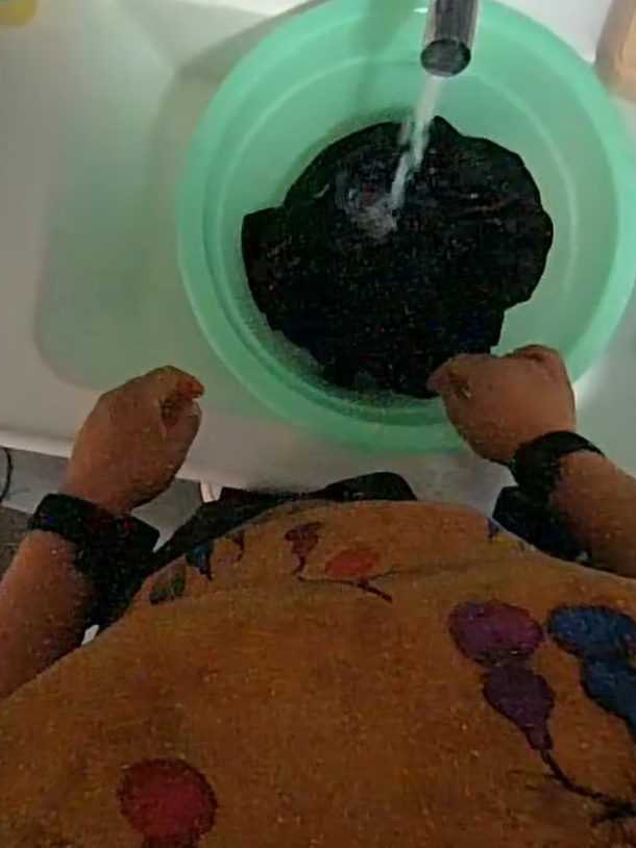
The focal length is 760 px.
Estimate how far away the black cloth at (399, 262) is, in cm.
65.1
